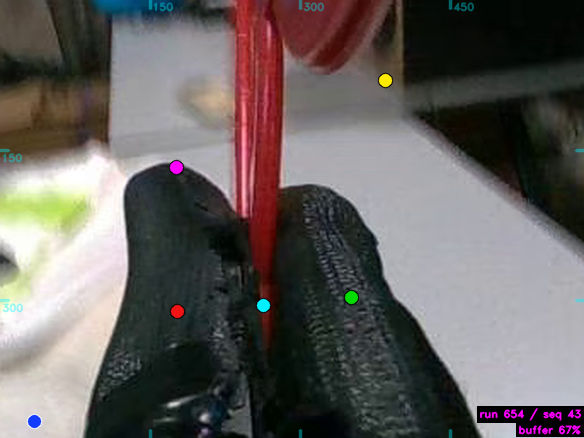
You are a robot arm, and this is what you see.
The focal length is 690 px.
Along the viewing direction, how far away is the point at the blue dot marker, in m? About 0.316 metres.
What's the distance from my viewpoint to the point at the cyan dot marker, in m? About 0.074 metres.
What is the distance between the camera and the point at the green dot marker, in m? About 0.070 metres.
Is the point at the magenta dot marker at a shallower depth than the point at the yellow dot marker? Yes.
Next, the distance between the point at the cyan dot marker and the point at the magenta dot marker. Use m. About 0.022 metres.
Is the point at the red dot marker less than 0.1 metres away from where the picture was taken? Yes.
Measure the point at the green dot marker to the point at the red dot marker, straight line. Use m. About 0.017 metres.
